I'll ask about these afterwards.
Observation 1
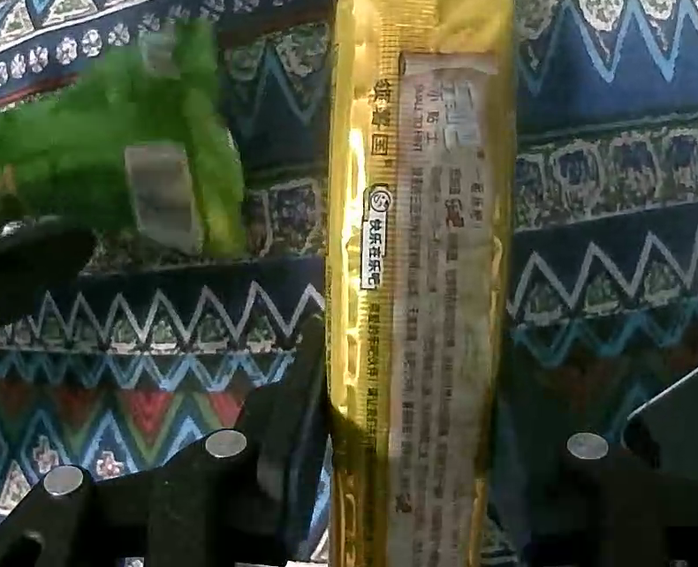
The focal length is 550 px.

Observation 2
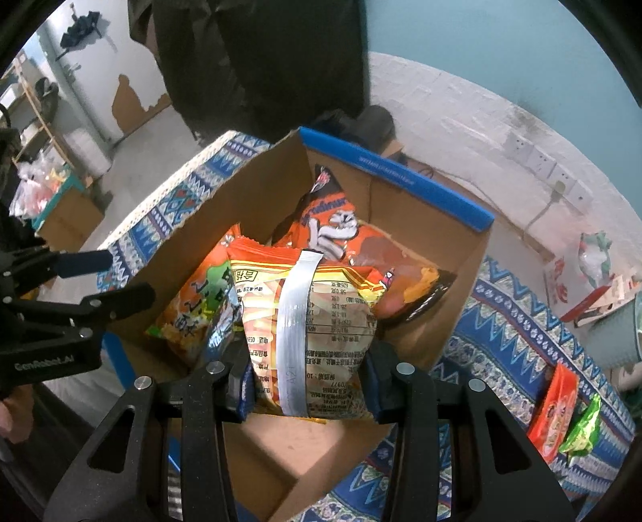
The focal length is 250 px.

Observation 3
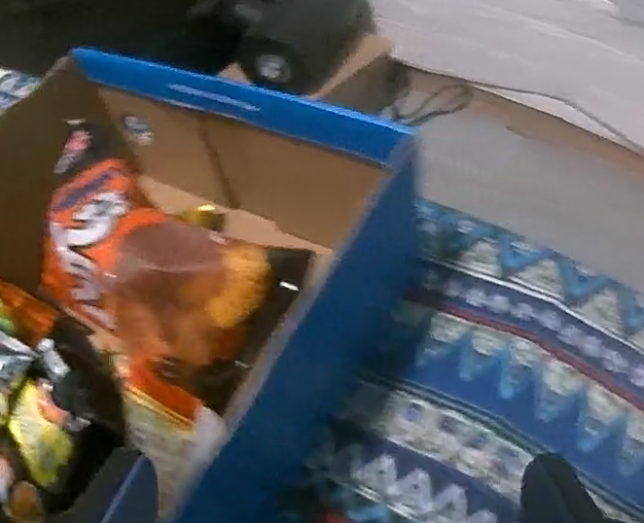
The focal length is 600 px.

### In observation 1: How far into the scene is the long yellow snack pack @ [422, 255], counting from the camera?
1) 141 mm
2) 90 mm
2

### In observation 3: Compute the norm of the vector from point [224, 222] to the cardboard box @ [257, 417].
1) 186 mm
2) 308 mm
1

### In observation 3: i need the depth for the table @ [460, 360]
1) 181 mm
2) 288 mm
2

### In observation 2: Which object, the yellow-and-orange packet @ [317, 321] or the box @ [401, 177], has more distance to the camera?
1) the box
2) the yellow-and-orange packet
1

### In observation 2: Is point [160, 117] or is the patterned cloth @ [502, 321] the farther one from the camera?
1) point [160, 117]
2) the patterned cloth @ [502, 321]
1

